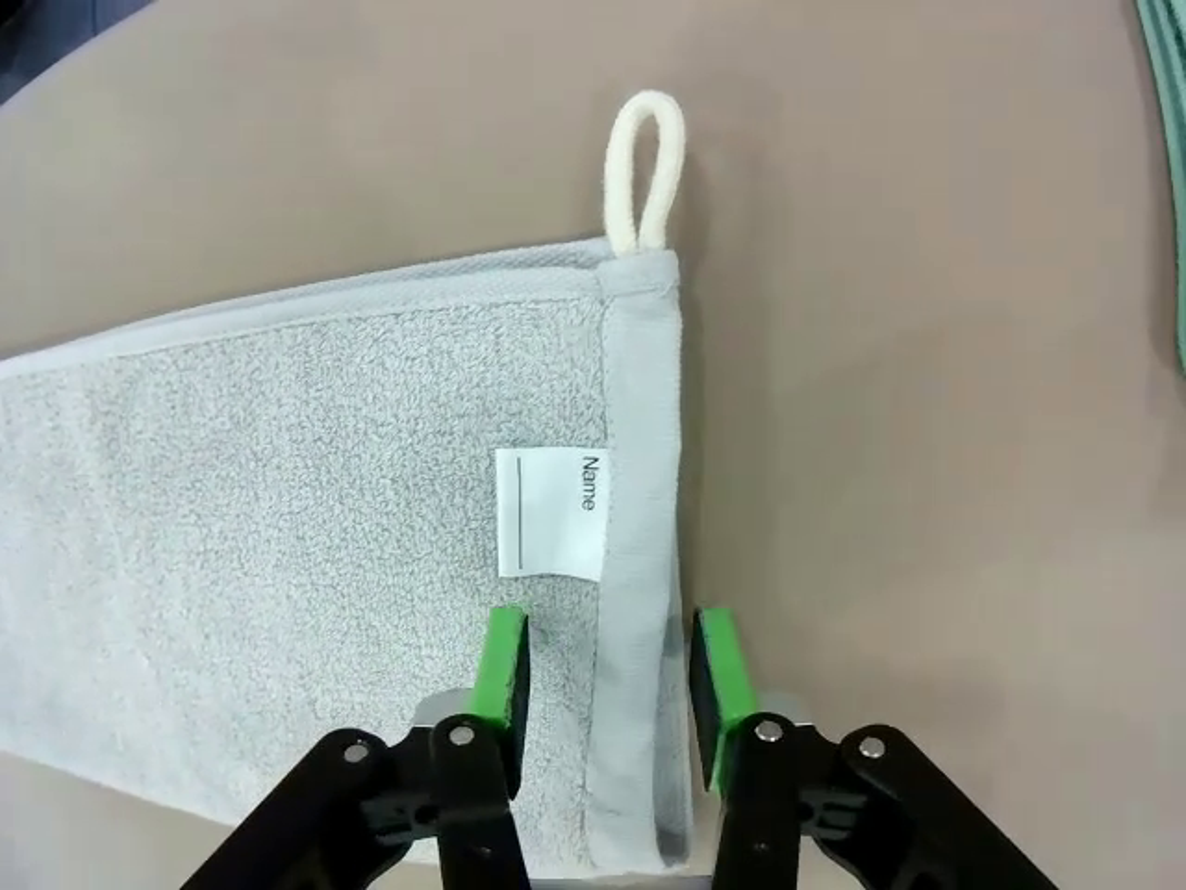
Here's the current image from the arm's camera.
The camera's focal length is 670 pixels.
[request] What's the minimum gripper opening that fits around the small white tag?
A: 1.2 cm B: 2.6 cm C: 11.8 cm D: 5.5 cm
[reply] B
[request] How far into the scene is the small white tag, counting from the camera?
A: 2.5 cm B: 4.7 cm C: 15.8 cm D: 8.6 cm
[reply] C
